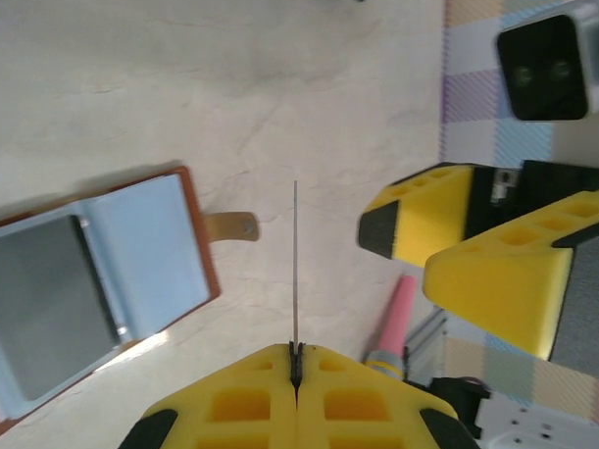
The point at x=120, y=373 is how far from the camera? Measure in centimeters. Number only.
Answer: 24.8
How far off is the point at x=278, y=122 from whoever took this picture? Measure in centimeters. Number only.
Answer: 34.8
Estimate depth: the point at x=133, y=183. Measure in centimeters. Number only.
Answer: 24.5
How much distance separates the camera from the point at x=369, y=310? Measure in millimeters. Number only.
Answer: 522
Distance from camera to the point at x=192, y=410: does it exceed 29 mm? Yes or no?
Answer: Yes.
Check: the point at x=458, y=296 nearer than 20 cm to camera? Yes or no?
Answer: Yes.
